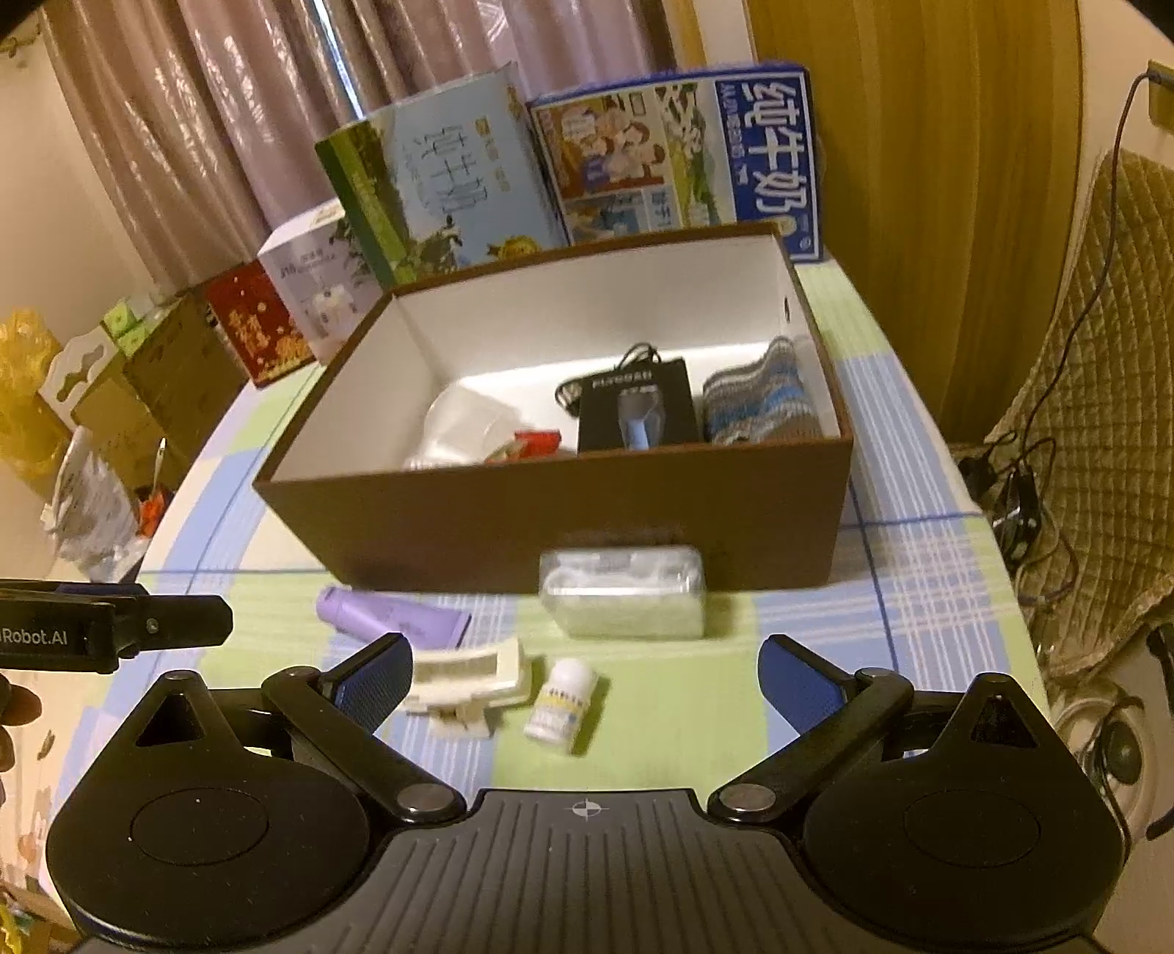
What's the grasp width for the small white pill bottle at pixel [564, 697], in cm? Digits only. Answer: 2.6
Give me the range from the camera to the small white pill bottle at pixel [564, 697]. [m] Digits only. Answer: 0.273
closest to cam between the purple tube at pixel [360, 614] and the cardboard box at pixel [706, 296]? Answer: purple tube
